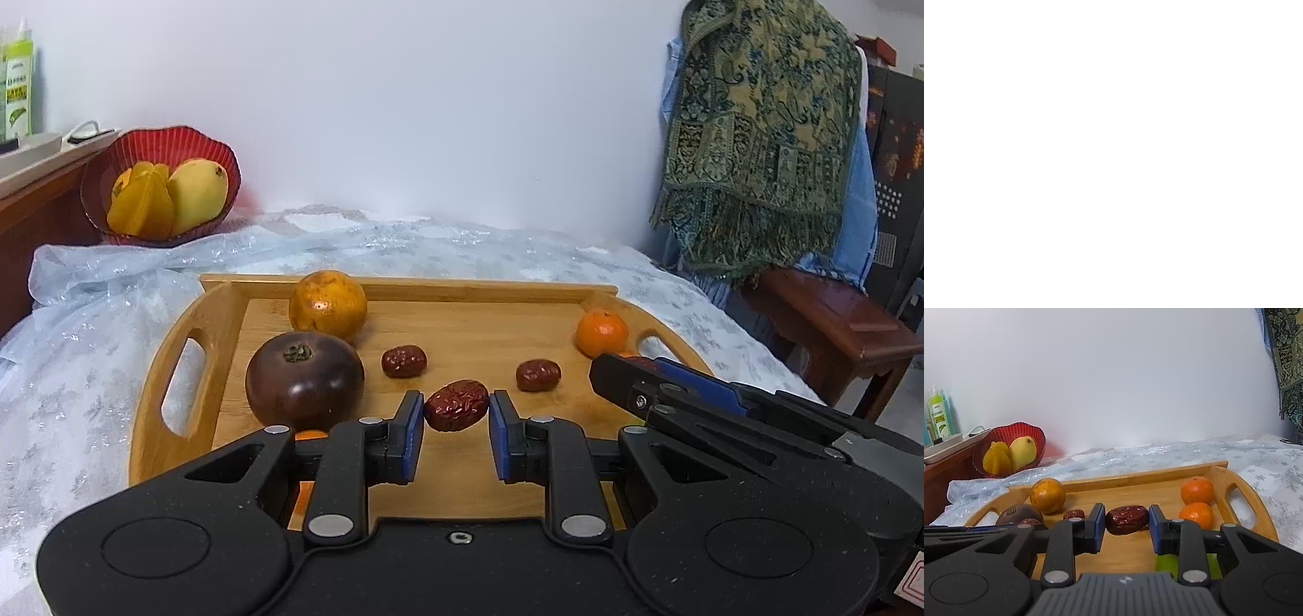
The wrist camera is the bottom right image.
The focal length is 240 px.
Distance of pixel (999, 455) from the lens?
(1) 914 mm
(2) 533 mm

(2)

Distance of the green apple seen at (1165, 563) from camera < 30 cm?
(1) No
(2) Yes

(2)

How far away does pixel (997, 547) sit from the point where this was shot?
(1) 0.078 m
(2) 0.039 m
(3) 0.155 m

(1)

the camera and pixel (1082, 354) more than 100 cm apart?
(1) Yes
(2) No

(2)

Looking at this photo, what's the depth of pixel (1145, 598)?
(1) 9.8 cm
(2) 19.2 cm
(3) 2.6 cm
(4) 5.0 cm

(4)

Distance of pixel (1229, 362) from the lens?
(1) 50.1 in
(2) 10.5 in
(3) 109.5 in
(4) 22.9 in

(4)

